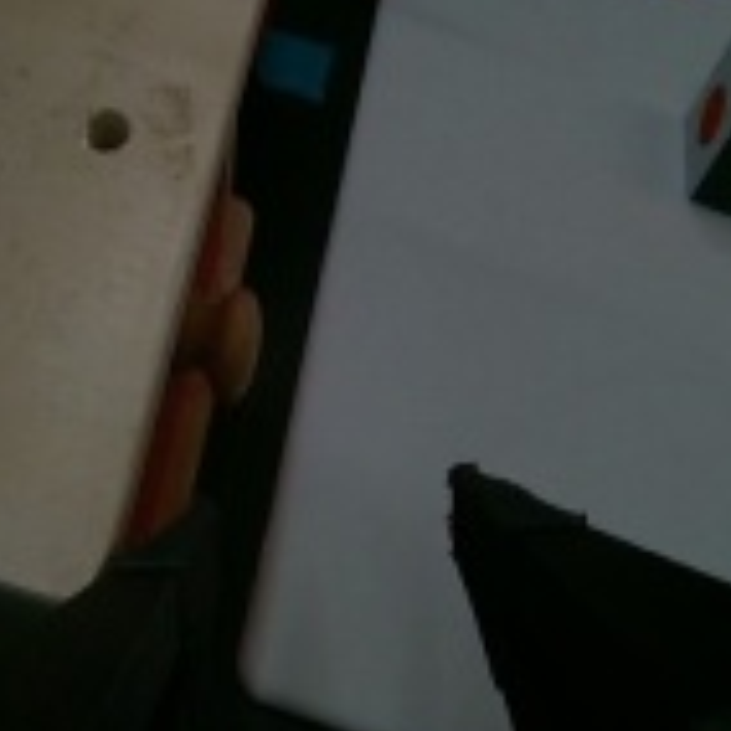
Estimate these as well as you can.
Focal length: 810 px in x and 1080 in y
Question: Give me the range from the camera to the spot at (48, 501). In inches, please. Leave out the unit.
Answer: 5

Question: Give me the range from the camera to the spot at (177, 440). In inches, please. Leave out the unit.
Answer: 9

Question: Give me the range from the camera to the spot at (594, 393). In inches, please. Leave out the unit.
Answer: 12

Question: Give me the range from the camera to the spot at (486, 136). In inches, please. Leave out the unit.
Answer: 13

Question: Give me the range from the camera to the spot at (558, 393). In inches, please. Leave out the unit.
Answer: 12

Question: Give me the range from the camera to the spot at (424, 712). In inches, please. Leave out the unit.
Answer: 10

